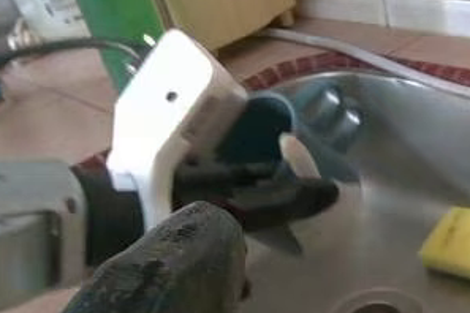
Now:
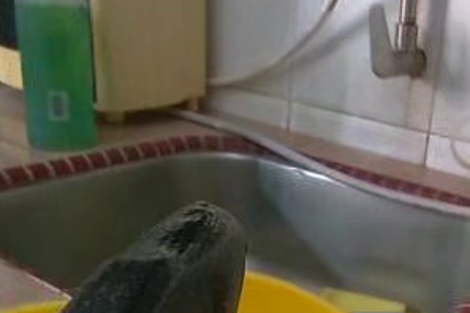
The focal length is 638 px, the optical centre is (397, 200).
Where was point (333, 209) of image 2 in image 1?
[442, 121]
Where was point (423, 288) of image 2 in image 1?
out of view
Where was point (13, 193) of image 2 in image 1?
hidden
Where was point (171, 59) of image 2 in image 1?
out of view
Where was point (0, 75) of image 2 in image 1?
hidden
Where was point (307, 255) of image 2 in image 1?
[427, 171]
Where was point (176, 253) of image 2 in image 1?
on the gripper
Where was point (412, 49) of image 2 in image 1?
out of view
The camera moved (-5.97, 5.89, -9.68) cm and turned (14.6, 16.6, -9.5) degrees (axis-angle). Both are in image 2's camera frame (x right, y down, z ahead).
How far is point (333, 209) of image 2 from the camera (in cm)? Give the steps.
Match in image 1: (442, 121)
Lens distortion: small
With the camera's turn undone = (442, 121) rotated by (-14.6, -16.6, 9.5) degrees = (254, 278)
Disparity in x = 254 − 333 = -79 px
Pixels from centre = 254 − 397 = -143 px
Depth = (focal length × move right − pixels from centre × move ahead) / disparity = (638 × (-5.97) − (-143) × (-9.68)) / (-79) = (-3808.86 − 1384.24) / (-79) = -5193.1 / (-79) = 65.7 cm
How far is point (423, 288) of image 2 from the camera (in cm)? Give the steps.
Match in image 1: out of view, so can't triangulate
Depth by eye ≈ 62.7 cm
